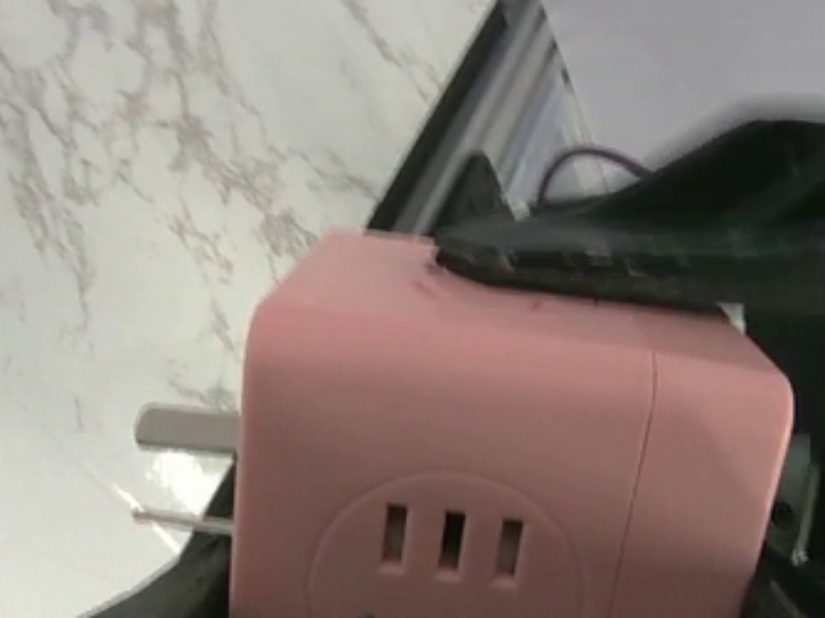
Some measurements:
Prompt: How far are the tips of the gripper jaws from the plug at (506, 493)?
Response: approx 4.6 cm

